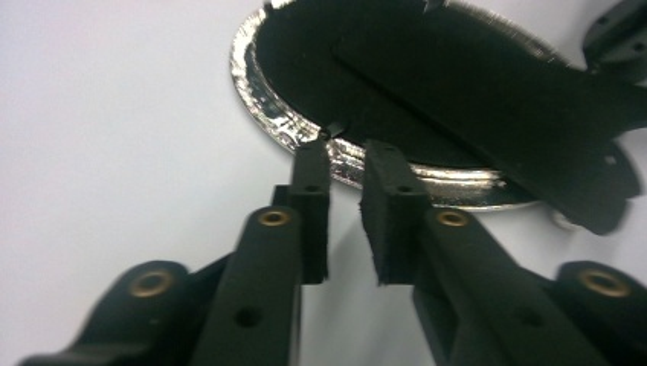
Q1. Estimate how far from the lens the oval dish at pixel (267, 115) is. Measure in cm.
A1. About 14.7 centimetres.

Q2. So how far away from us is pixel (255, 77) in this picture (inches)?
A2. It's roughly 6.3 inches from the lens.

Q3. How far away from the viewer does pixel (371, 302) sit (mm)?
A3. Estimated at 112 millimetres.

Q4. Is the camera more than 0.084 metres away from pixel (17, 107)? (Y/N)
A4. Y

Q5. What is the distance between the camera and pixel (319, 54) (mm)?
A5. It's about 167 millimetres away.

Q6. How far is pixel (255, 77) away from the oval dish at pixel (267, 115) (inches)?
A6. Close to 1.0 inches.

